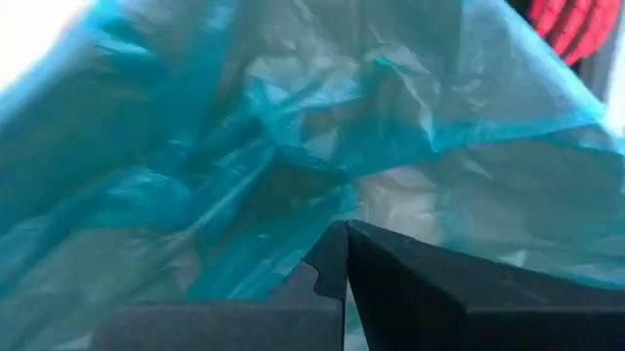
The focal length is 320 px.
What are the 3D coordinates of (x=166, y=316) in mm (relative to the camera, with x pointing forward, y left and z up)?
(34, 16, -15)

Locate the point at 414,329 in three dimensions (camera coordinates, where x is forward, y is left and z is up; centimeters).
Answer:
(5.6, -1.8, -2.7)

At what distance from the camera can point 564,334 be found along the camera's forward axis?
0.120 ft

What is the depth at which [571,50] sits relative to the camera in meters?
0.321

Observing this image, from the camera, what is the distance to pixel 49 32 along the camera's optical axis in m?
0.277

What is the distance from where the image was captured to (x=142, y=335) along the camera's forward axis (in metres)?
0.034

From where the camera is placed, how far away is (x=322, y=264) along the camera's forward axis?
67 mm

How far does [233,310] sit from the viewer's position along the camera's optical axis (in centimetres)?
3.4

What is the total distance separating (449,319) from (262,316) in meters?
0.027

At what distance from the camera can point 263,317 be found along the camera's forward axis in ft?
0.110

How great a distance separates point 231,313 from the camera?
33mm

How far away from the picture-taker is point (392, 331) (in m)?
0.067

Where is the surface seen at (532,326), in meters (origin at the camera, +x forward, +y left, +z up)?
(0.037, -0.026, -0.018)
